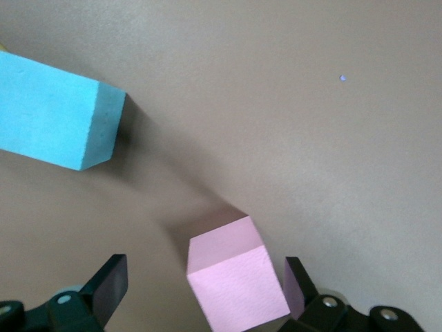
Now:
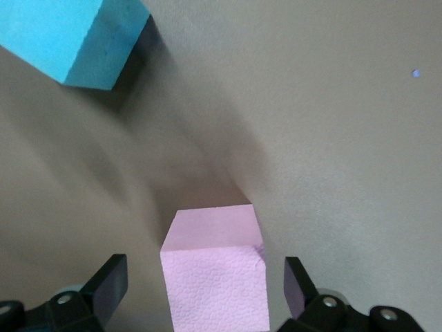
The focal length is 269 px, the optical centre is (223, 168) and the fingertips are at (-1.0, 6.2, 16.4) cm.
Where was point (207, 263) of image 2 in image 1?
[225, 273]
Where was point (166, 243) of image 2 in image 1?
[189, 267]
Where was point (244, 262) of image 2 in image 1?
[254, 263]
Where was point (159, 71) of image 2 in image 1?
[144, 133]
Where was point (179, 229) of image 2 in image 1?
[197, 253]
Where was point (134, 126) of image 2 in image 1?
[136, 181]
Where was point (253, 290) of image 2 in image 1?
[267, 284]
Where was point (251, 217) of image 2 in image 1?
[251, 226]
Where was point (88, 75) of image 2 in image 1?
[94, 156]
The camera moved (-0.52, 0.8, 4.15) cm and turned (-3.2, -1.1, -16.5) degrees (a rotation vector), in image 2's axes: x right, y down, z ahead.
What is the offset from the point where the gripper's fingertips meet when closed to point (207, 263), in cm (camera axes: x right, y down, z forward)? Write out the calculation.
Same point in image 1: (225, 273)
Lens distortion: small, but there's too little parallax to triangulate reliably
Depth by eye ≈ 15.1 cm
Right of the camera = (x − centre x) × depth ÷ focal length = (207 − 223) × 15.1 ÷ 269 = -0.9 cm
Down from the camera = (y − centre y) × depth ÷ focal length = (263 − 168) × 15.1 ÷ 269 = 5.3 cm
From the fingertips = (right, down, depth) − fingertips = (-0.9, 5.3, 15.1) − (-1.0, 6.2, 16.4) = (0.1, -0.9, -1.3) cm
If I closed now, would that point be between the fingertips? maybe
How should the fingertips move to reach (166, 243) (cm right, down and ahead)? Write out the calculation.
Same point in image 1: (189, 267)
Lens distortion: small
Corrected for the turn = (189, 267) rotated by (3.2, 1.1, 16.5) degrees = (171, 238)
Parallax in x = 171 − 166 = 5 px, too small to triangulate
Depth by eye ≈ 16.0 cm
Right of the camera = (x − centre x) × depth ÷ focal length = (166 − 223) × 16.0 ÷ 269 = -3.4 cm
Down from the camera = (y − centre y) × depth ÷ focal length = (243 − 168) × 16.0 ÷ 269 = 4.5 cm
From the fingertips = (right, down, depth) − fingertips = (-3.4, 4.5, 16.0) − (-1.0, 6.2, 16.4) = (-2.4, -1.7, -0.4) cm
If I closed now, would that point be between the fingertips? no
